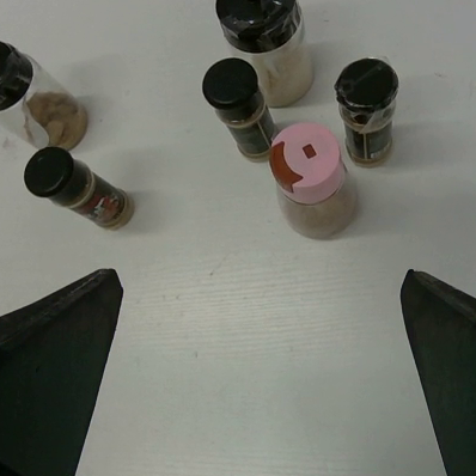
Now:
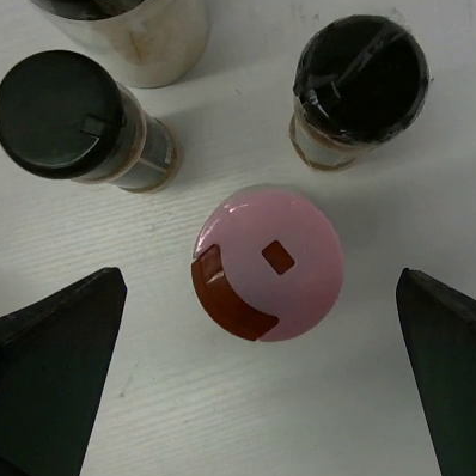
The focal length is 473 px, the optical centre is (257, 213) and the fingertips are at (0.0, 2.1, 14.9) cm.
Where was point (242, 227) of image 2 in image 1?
[295, 135]
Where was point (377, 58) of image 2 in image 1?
[373, 75]
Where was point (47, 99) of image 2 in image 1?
[226, 75]
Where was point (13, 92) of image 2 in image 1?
[213, 71]
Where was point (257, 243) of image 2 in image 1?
[301, 143]
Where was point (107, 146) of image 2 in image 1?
[246, 99]
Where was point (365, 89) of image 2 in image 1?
[365, 87]
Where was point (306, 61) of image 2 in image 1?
[341, 74]
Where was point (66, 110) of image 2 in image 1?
[233, 80]
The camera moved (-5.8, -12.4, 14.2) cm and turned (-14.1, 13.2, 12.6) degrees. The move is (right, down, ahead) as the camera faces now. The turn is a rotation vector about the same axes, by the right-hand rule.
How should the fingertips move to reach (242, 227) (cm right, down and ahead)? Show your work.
In image 1: (295, 135)
Lens distortion: small
With the camera's turn undone = (295, 135) rotated by (14.1, -13.2, -12.6) degrees = (151, 12)
Parallax in y = 12 − 227 = -215 px
Pixels from centre = 12 − 213 = -201 px
Depth = (focal length × move down − pixels from centre × move ahead) / parallax = (473 × (-12.4) − (-201) × 14.2) / (-215) = (-5865.2 − (-2854.2)) / (-215) = -3011 / (-215) = 14.0 cm
Right of the camera = (x − centre x) × depth / focal length = (242 − 257) × 14.0 / 473 = -0.4 cm
Down from the camera = (y − centre y) × depth / focal length = (227 − 213) × 14.0 / 473 = 0.4 cm
Offset = (right, down, depth) − fingertips = (-0.4, 0.4, 14.0) − (0.0, 2.1, 14.9) = (-0.4, -1.7, -0.9) cm
If I closed now, would that point be between the fingertips? maybe
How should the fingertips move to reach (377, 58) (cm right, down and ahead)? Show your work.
In image 1: (373, 75)
Lens distortion: small
With the camera's turn undone = (373, 75) rotated by (14.1, -13.2, -12.6) degrees = (220, -71)
Parallax in x = 220 − 377 = -157 px
Pixels from centre = 220 − 257 = -37 px
Depth = (focal length × move right − pixels from centre × move ahead) / parallax = (473 × (-5.8) − (-37) × 14.2) / (-157) = (-2743.4 − (-525.4)) / (-157) = -2218 / (-157) = 14.1 cm
Right of the camera = (x − centre x) × depth / focal length = (377 − 257) × 14.1 / 473 = 3.6 cm
Down from the camera = (y − centre y) × depth / focal length = (58 − 213) × 14.1 / 473 = -4.6 cm
Offset = (right, down, depth) − fingertips = (3.6, -4.6, 14.1) − (0.0, 2.1, 14.9) = (3.6, -6.7, -0.8) cm
If I closed now, would that point be between the fingertips? no
